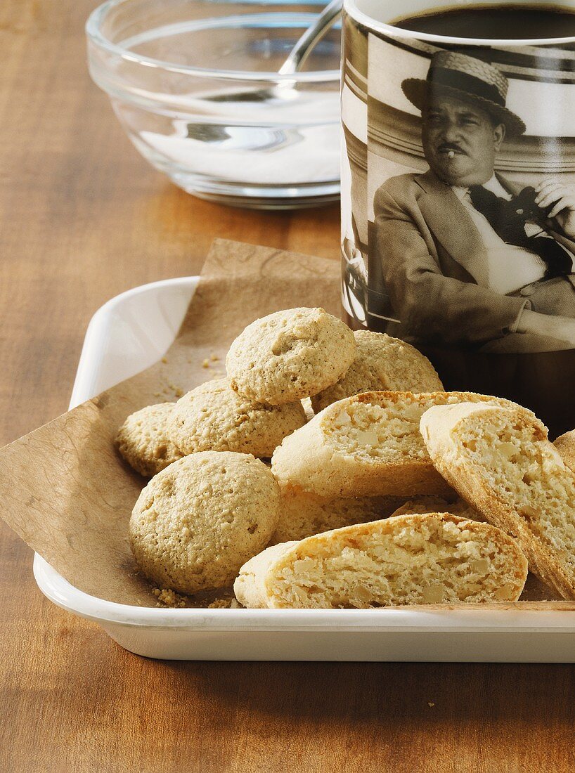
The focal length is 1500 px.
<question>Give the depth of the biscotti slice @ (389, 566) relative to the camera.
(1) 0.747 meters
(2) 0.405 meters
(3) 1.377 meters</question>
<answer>2</answer>
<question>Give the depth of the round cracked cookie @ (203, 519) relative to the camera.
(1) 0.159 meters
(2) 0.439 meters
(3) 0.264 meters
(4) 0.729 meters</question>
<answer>2</answer>
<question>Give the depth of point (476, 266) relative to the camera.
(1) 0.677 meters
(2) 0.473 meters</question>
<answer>2</answer>
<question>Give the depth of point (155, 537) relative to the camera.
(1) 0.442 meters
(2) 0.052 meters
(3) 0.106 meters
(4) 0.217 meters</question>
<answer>1</answer>
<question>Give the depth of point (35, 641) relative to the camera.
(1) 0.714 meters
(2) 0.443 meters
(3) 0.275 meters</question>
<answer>2</answer>
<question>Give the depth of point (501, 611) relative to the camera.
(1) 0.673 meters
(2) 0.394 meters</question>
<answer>2</answer>
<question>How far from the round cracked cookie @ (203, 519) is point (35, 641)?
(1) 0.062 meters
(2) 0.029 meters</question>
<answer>1</answer>
